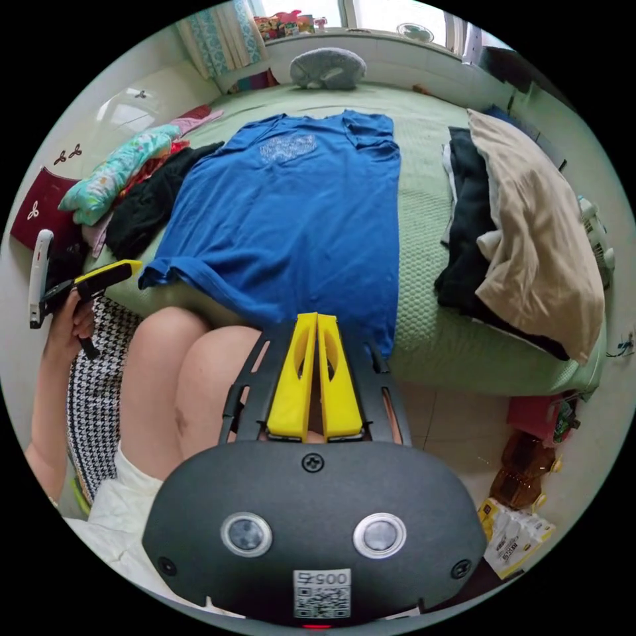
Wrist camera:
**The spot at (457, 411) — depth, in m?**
0.522 m.

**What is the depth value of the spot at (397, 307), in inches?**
7.3 in.

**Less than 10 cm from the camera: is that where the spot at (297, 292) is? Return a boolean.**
False

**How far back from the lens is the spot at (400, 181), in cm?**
21.6 cm.

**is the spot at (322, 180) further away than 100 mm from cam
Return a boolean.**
True

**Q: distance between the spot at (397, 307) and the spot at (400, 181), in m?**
0.201 m.

